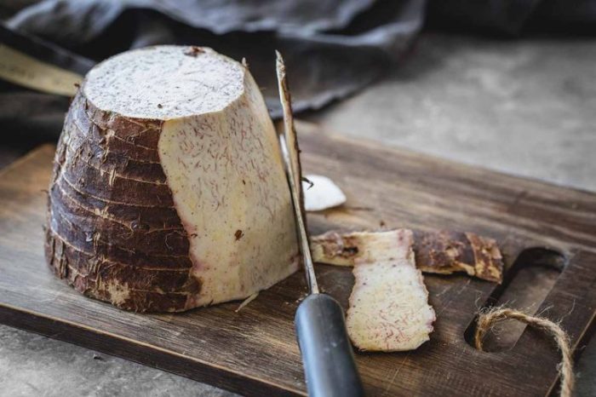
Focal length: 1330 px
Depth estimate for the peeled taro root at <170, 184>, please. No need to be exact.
About 61cm
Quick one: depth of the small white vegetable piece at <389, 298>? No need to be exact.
About 63cm
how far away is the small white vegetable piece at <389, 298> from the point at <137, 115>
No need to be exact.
About 15cm
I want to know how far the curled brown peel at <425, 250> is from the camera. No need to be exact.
About 67cm
